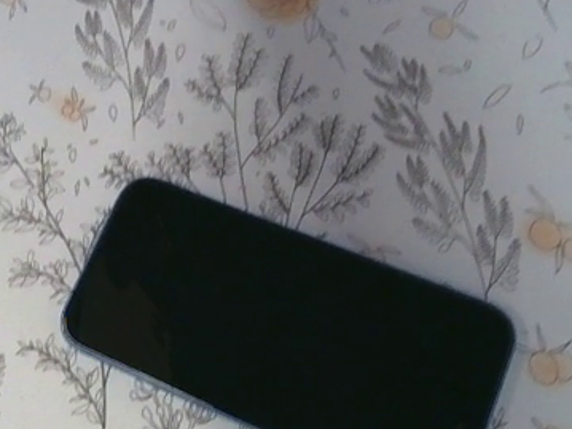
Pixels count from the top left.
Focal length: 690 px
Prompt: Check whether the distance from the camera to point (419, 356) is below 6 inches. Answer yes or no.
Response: No.

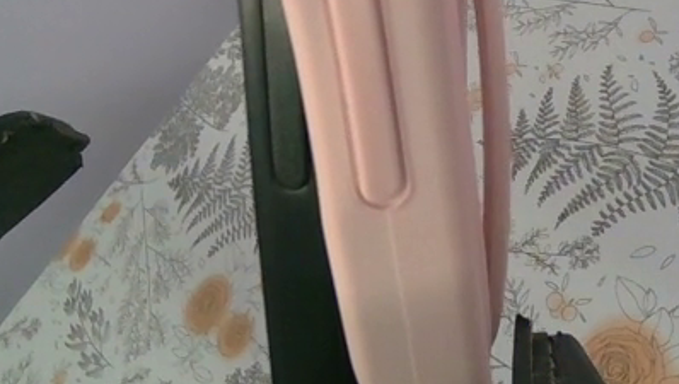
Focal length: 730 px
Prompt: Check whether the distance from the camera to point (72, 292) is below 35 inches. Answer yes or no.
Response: Yes.

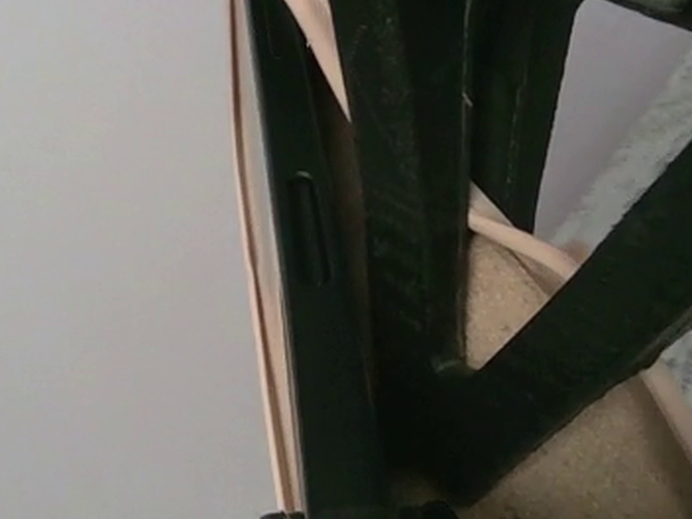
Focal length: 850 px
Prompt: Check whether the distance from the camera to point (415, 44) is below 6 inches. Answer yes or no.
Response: Yes.

